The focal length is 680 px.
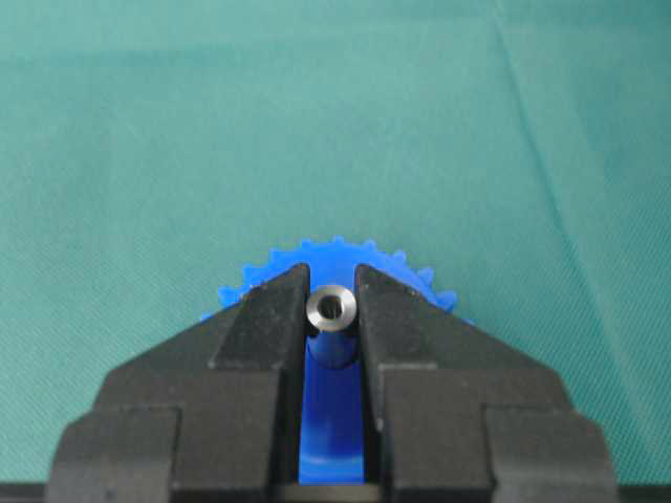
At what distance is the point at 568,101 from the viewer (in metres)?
0.26

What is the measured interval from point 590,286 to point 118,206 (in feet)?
0.54

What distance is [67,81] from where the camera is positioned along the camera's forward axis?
0.27 metres

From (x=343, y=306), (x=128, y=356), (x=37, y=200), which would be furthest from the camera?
(x=37, y=200)

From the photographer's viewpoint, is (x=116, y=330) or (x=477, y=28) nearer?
(x=116, y=330)

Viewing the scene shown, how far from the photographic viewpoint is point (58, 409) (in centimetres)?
20.6

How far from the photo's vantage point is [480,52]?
27.6 centimetres

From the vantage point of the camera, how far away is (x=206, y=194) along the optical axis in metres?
0.24

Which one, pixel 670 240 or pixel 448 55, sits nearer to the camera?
pixel 670 240

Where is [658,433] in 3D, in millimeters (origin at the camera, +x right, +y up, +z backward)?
(97, -51, -202)

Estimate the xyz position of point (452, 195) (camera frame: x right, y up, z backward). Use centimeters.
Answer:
(4.3, 2.4, -24.3)

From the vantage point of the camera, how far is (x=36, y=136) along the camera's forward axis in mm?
255

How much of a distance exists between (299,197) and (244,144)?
32mm

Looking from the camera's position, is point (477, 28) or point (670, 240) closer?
point (670, 240)

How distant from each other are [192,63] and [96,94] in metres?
0.04

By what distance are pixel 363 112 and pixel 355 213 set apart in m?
0.05

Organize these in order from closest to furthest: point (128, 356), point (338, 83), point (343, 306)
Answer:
point (343, 306) < point (128, 356) < point (338, 83)

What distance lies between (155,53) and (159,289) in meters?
0.11

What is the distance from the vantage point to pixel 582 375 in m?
0.21

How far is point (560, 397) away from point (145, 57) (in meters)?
0.24

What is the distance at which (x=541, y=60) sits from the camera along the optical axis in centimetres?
27.4

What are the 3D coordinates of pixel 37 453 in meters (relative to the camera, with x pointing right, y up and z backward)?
(-0.086, -0.056, -0.199)

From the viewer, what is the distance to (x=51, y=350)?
21.5 centimetres
